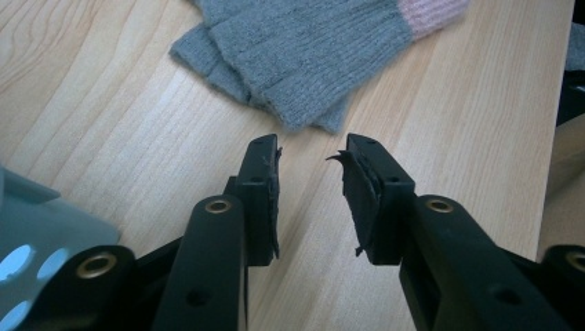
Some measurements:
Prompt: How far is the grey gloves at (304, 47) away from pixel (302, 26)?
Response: 0.014 m

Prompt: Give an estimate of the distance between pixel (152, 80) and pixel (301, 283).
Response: 0.121 m

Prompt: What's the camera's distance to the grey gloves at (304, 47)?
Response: 0.160 m

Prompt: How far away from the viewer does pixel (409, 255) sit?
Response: 0.077 m

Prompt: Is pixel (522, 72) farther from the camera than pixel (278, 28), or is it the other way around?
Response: pixel (522, 72)

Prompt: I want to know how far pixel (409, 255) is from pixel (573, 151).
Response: 0.234 m

